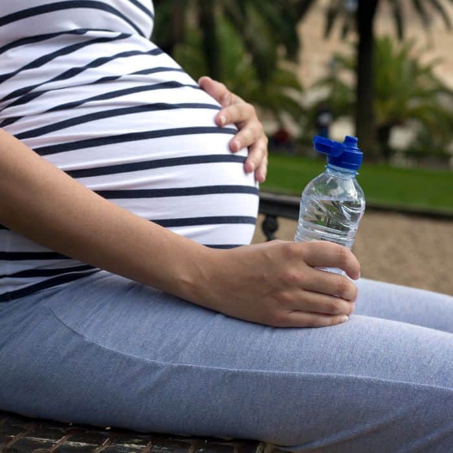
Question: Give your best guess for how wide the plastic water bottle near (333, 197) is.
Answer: Roughly 2.3 inches

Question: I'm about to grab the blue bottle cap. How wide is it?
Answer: Roughly 1.1 inches

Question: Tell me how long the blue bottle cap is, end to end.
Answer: Roughly 1.7 inches

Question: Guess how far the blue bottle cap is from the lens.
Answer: Roughly 34.3 inches

